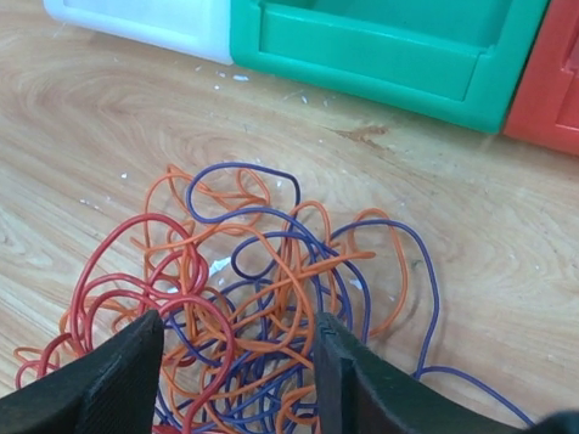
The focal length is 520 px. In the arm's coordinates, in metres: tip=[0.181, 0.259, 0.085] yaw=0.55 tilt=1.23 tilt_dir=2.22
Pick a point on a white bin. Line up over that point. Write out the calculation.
White bin: pixel (169, 12)
Going straight down, the gripper lands at: (293, 362)
Gap right in the image ≈ -0.048 m
Gap up in the image ≈ 0.159 m
Image right, in the arm's axes = (cos(yaw), sin(yaw)) = (cos(0.55), sin(0.55)) = (0.853, 0.523)
Image up, in the arm's axes = (-sin(yaw), cos(yaw)) = (-0.523, 0.853)
Move = gap right × image right + gap up × image up = -0.048 × (0.853, 0.523) + 0.159 × (-0.523, 0.853) = (-0.124, 0.111) m
Goal = tip + move = (0.181, 0.259) + (-0.124, 0.111) = (0.057, 0.370) m
Length of the move = √((-0.124)² + 0.111²) = 0.166 m
Lined up before moving (within 0.02 m)? 0.166 ≥ 0.02, so no
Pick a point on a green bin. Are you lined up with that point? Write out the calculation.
Green bin: pixel (403, 37)
Going straight down, the gripper lands at: (293, 362)
Gap right in the image ≈ 0.054 m
Gap up in the image ≈ 0.115 m
Image right, in the arm's axes = (cos(yaw), sin(yaw)) = (cos(0.55), sin(0.55)) = (0.853, 0.523)
Image up, in the arm's axes = (-sin(yaw), cos(yaw)) = (-0.523, 0.853)
Move = gap right × image right + gap up × image up = 0.054 × (0.853, 0.523) + 0.115 × (-0.523, 0.853) = (-0.014, 0.126) m
Goal = tip + move = (0.181, 0.259) + (-0.014, 0.126) = (0.167, 0.385) m
Length of the move = √((-0.014)² + 0.126²) = 0.127 m
Lined up (within 0.02 m)? 0.127 ≥ 0.02, so no
